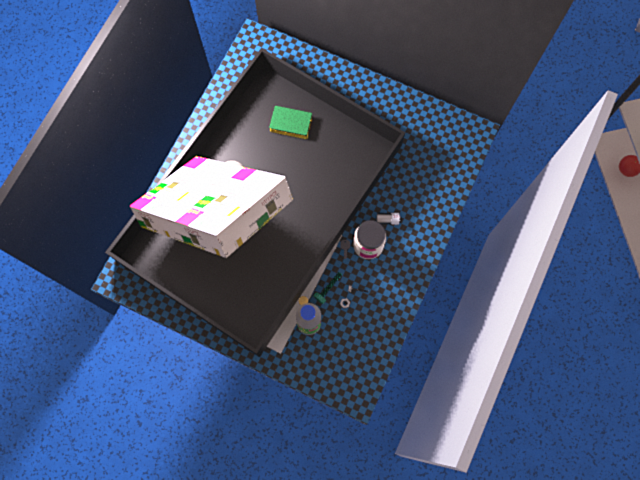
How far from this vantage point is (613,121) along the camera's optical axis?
2528mm

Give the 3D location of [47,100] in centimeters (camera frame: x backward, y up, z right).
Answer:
(-255.6, 50.7, -99.1)

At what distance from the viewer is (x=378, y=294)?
1.582 metres

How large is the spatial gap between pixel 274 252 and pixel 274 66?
457 millimetres

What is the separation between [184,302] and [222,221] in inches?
9.81

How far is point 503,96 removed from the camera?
1.693 metres

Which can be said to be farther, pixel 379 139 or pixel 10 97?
pixel 10 97

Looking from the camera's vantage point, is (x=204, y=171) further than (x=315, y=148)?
No

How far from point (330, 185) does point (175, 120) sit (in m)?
0.691

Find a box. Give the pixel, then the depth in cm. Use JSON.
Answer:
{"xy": [212, 204], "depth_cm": 141.3}

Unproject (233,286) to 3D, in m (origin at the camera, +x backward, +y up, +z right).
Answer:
(-1.585, -0.105, -0.195)

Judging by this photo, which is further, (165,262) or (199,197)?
(165,262)

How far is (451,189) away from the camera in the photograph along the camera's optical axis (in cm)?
164.9

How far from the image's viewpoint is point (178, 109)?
6.878 ft

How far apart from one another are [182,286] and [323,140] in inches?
18.78

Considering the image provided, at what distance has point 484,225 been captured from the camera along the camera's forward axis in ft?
7.952

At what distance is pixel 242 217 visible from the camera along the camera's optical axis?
1358 mm

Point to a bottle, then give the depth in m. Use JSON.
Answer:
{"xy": [308, 318], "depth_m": 1.423}

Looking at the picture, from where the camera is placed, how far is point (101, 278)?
62.73 inches
